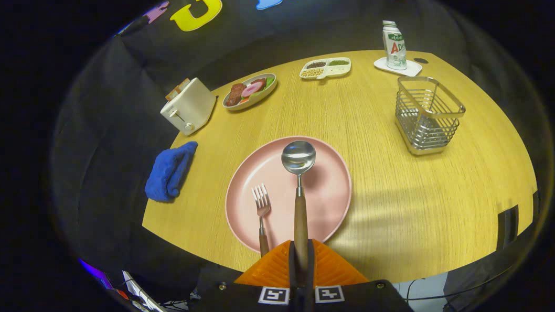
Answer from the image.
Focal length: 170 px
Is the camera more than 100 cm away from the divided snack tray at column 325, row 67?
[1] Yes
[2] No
2
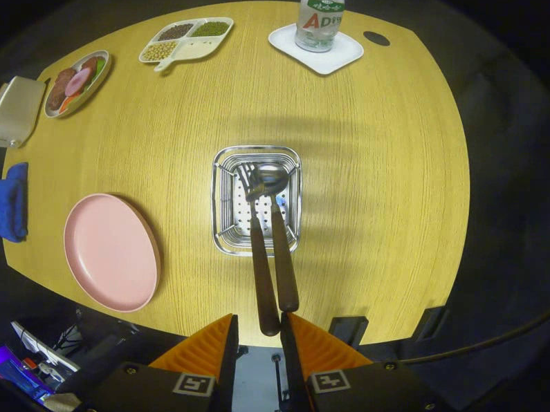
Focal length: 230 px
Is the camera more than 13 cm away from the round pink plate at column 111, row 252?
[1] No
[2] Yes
2
